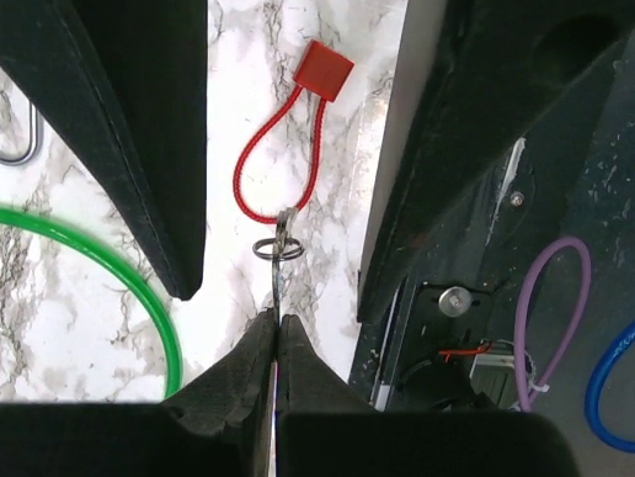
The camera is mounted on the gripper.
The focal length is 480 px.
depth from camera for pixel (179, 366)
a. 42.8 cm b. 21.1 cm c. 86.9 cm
a
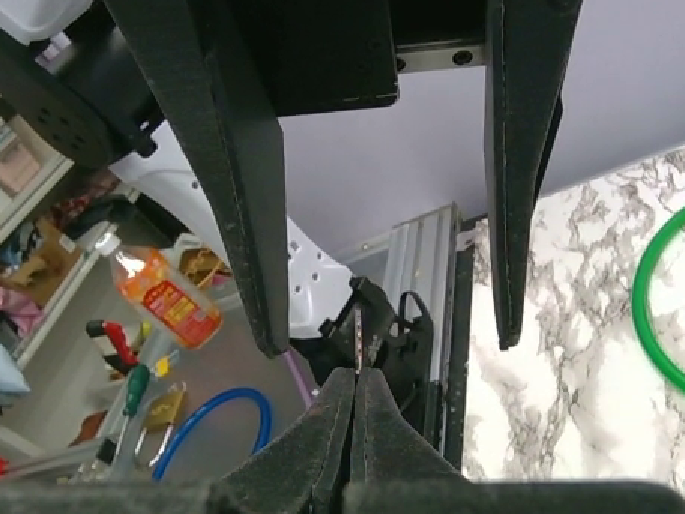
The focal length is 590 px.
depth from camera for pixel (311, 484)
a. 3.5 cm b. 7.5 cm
b
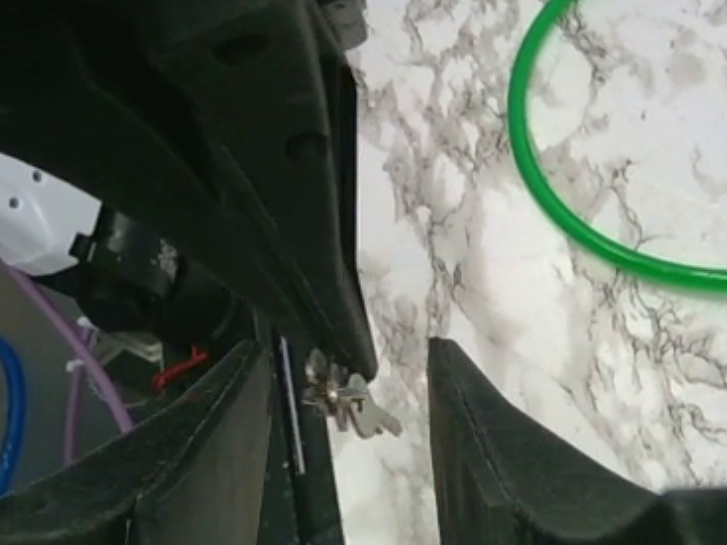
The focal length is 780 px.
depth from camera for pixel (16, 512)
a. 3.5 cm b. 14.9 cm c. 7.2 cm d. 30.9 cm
c
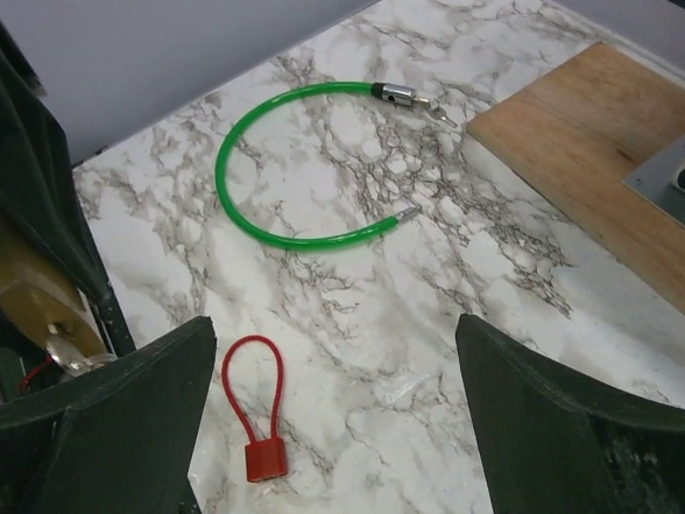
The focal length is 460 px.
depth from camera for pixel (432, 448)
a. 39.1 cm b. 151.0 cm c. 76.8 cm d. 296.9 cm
a
